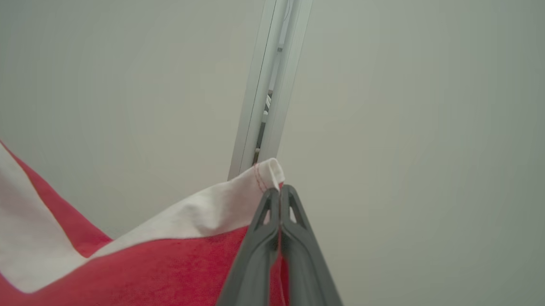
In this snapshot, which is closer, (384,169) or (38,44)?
(384,169)

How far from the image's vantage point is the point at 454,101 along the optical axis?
368 mm

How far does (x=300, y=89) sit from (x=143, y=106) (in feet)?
0.990

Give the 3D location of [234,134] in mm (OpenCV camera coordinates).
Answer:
(-70, -32, 432)

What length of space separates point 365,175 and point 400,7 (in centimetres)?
28.2

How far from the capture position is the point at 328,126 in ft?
1.327

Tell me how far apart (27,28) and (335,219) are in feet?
2.542

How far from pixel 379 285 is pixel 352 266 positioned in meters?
0.053

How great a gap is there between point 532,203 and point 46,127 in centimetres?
90.6

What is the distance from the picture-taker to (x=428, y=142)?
0.371 metres

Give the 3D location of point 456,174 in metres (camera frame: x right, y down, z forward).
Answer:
(0.290, 0.034, 0.358)

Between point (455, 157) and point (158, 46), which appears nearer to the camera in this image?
point (455, 157)

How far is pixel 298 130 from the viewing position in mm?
416

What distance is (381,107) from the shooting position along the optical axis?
0.389 meters

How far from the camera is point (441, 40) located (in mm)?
378

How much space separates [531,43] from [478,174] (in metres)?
0.220

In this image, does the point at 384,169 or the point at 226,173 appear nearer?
the point at 384,169

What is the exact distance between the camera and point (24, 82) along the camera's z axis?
20.45 inches

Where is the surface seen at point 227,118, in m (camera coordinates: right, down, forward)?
(-0.081, -0.063, 0.436)

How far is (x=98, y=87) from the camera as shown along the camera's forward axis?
485mm

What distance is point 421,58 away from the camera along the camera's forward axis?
38.2 centimetres
